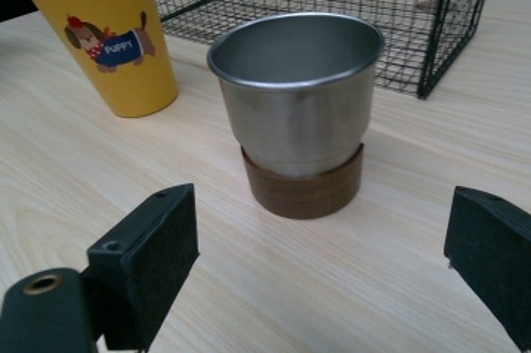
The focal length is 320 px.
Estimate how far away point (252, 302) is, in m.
0.146
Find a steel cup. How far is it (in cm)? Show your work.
Position in the image: (298, 111)
Edge pixels: (222, 95), (371, 95)
Span in the image = 371 - 222 = 149 px
Actual span ≈ 6.5 cm
Distance from the camera = focal length × actual span / span in the image = 320 × 6.5 / 149 = 14.0 cm
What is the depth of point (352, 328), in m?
0.134
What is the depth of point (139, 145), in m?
0.239
